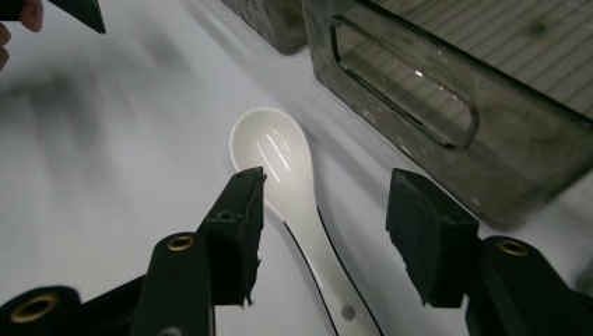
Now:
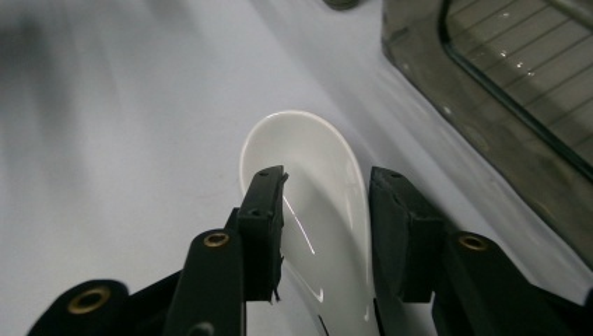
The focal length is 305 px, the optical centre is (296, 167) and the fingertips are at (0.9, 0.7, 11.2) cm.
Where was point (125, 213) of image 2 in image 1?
[144, 192]
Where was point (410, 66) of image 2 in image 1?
[330, 83]
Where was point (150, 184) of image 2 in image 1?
[162, 172]
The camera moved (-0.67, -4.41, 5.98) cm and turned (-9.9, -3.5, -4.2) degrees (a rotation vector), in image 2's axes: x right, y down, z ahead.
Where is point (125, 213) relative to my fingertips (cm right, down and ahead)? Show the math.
Match in image 1: (144, 192)
Lens distortion: small
With the camera's turn undone = (144, 192) rotated by (9.9, 3.5, 4.2) degrees = (167, 129)
Shift in y = 129 − 213 = -84 px
Pixels from centre = 129 − 167 = -38 px
Depth = (focal length × move down − pixels from centre × move ahead) / shift = (305 × (-4.41) − (-38) × 5.98) / (-84) = (-1345.05 − (-227.24)) / (-84) = -1117.81 / (-84) = 13.3 cm
Right of the camera = (x − centre x) × depth / focal length = (125 − 296) × 13.3 / 305 = -7.5 cm
Down from the camera = (y − centre y) × depth / focal length = (213 − 167) × 13.3 / 305 = 2.0 cm
Offset = (right, down, depth) − fingertips = (-7.5, 2.0, 13.3) − (0.9, 0.7, 11.2) = (-8.4, 1.3, 2.1) cm
Between the fingers? no
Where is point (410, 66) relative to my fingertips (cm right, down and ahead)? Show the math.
Match in image 1: (330, 83)
Lens distortion: small
With the camera's turn undone = (330, 83) rotated by (9.9, 3.5, 4.2) degrees = (361, 25)
Shift in x = 361 − 410 = -49 px
Pixels from centre = 361 − 296 = 65 px
Depth = (focal length × move right − pixels from centre × move ahead) / shift = (305 × (-0.67) − 65 × 5.98) / (-49) = (-204.35 − 388.7) / (-49) = -593.05 / (-49) = 12.1 cm
Right of the camera = (x − centre x) × depth / focal length = (410 − 296) × 12.1 / 305 = 4.5 cm
Down from the camera = (y − centre y) × depth / focal length = (66 − 167) × 12.1 / 305 = -4.0 cm
Offset = (right, down, depth) − fingertips = (4.5, -4.0, 12.1) − (0.9, 0.7, 11.2) = (3.6, -4.7, 0.9) cm
Between the fingers? no
